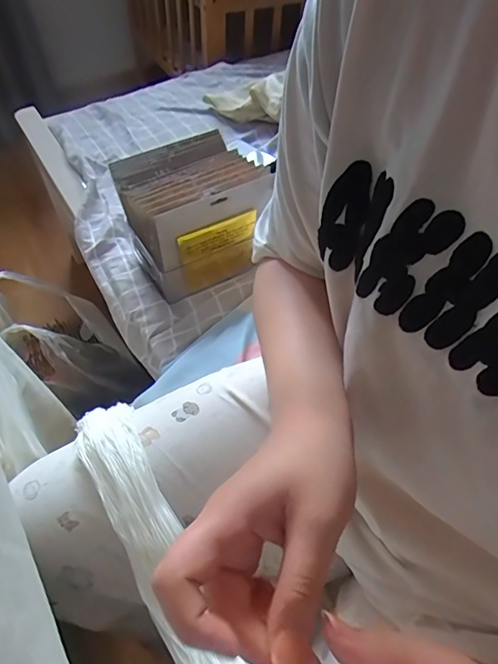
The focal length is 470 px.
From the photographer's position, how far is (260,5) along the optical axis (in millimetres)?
1347

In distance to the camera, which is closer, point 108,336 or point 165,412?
point 165,412

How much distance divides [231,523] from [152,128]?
1036 millimetres

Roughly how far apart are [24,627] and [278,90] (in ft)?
3.667

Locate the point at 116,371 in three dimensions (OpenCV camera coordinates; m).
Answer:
(-0.259, 0.077, 0.910)

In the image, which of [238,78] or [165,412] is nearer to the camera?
[165,412]

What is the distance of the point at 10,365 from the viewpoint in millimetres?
642

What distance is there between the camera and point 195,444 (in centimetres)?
42.7

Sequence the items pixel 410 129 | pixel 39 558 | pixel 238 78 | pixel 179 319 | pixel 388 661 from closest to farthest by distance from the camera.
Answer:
pixel 388 661 < pixel 410 129 < pixel 39 558 < pixel 179 319 < pixel 238 78

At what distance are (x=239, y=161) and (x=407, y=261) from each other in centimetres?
52.0

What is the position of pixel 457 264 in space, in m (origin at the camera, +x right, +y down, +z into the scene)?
(0.109, -0.035, 0.243)

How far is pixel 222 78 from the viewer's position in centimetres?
122.2

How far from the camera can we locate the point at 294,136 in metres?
0.310

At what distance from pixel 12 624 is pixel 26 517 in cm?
19.0

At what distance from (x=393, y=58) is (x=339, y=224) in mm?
92

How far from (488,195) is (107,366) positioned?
31.05 inches

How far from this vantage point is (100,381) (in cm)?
88.0

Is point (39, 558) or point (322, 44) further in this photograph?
point (39, 558)

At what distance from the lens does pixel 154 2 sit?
1642 mm

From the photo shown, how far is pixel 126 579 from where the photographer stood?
40.9 centimetres

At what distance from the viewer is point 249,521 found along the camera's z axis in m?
0.215

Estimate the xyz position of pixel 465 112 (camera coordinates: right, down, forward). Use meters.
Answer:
(0.099, -0.101, 0.214)

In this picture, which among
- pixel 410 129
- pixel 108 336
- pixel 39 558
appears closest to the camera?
pixel 410 129
